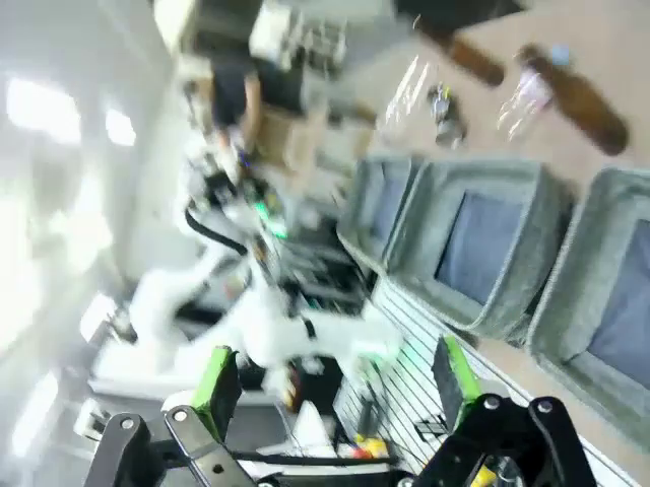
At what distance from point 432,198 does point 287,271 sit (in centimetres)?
185.5

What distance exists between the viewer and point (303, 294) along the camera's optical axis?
249.5 centimetres

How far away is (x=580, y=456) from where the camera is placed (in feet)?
0.210

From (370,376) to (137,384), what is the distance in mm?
3302

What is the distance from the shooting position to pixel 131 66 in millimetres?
3320

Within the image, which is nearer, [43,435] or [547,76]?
[547,76]

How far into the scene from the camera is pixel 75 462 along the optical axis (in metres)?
2.125

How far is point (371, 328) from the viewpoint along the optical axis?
3.327 feet

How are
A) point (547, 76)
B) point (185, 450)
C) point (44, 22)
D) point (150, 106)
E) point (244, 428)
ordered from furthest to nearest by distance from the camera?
point (150, 106) → point (244, 428) → point (44, 22) → point (547, 76) → point (185, 450)

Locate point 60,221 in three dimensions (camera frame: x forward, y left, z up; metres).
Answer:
(2.500, 2.197, 0.235)

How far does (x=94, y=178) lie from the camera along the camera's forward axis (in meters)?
3.127

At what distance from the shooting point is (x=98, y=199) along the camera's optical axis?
3341mm

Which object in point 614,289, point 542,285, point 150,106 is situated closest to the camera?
point 614,289

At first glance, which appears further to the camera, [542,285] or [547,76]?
[542,285]

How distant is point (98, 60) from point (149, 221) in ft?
8.342

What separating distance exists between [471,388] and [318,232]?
2.506 metres

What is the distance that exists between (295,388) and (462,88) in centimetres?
186.7

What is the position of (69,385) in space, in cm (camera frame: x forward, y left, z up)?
(285.1, 252.9, -133.5)

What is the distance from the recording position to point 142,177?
452.4cm

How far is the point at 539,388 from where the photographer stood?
1.297 ft

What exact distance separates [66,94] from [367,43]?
10.372 feet

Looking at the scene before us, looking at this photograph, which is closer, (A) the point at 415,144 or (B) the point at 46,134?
(A) the point at 415,144

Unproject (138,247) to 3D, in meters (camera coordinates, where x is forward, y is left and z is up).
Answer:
(4.608, 2.556, 0.041)
